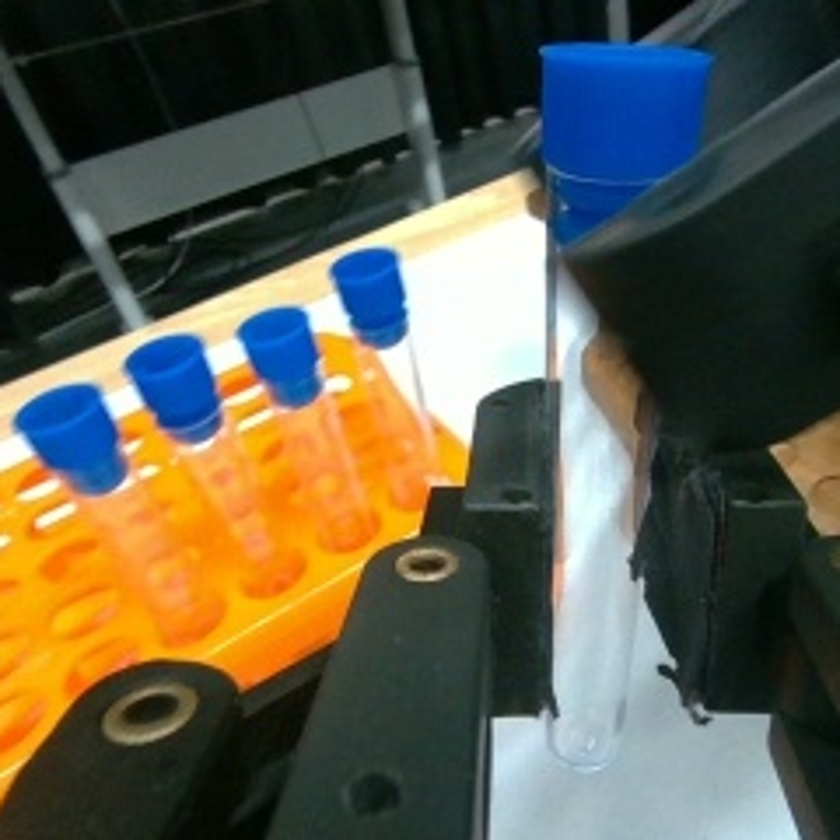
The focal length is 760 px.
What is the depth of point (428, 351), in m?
0.362
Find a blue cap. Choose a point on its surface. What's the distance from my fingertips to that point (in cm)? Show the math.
Where the fingertips would meet: at (593, 472), depth: about 11.4 cm
Blue cap: at (68, 425), depth: about 14.5 cm
Forward = object depth - fingertip depth = 14.5 - 11.4 = 3.1 cm
Right of the fingertips: about -9.8 cm
Down from the fingertips: about -0.7 cm
Total distance = sqrt(forward^2 + right^2 + down^2) = sqrt(3.1^2 + (-9.8)^2 + (-0.7)^2) = 10.3 cm
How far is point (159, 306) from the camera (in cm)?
178.6
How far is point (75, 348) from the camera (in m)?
1.710
